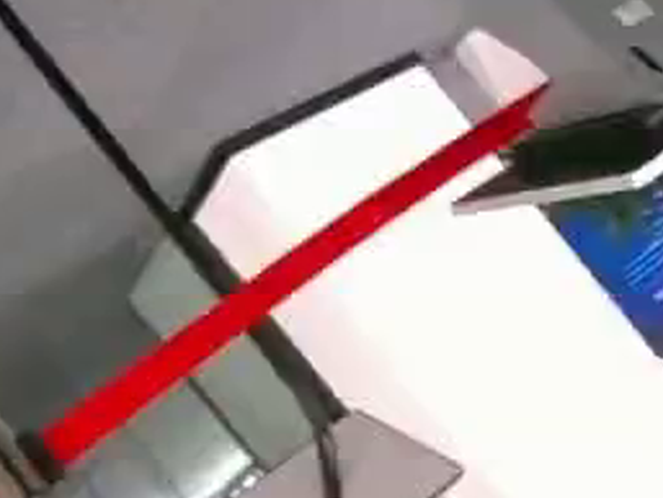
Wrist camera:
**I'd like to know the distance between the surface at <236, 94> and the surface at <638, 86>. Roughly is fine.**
2.2 meters

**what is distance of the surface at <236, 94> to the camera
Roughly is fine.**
3.4 meters

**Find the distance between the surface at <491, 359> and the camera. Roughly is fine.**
3.6 meters

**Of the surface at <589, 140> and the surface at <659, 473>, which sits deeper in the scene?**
the surface at <659, 473>

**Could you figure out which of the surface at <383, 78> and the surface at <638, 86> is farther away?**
the surface at <383, 78>

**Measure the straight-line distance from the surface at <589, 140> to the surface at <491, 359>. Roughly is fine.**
2.3 meters

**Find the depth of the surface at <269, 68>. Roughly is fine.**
3.4 meters

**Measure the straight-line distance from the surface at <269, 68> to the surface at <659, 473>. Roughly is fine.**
1.8 meters

